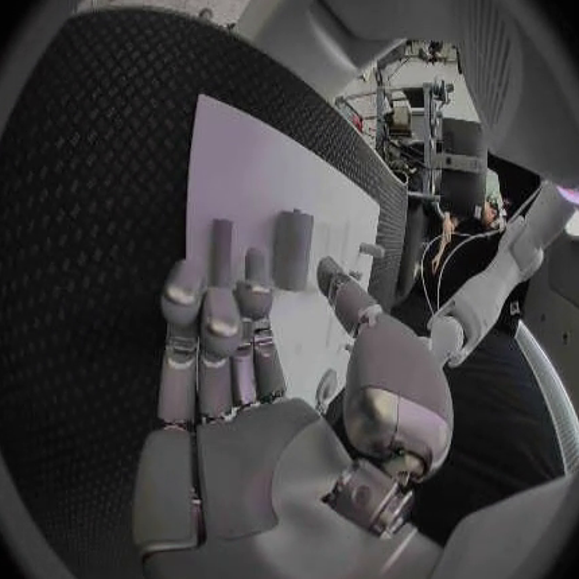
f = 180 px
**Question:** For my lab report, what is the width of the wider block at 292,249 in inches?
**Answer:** Around 1.4 inches.

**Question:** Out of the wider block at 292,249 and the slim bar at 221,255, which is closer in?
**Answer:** The slim bar.

